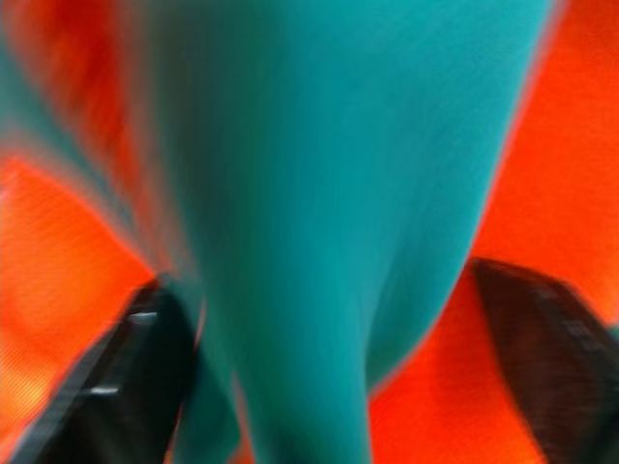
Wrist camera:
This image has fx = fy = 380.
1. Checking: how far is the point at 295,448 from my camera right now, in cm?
I'd estimate 6.6 cm.
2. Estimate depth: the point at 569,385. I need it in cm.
Depth: 6.5 cm.
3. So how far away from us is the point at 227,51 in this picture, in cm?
Estimated at 7.2 cm.
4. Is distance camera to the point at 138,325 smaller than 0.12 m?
Yes
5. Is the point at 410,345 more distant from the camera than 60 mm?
Yes
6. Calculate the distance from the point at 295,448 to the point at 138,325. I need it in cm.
3.6 cm
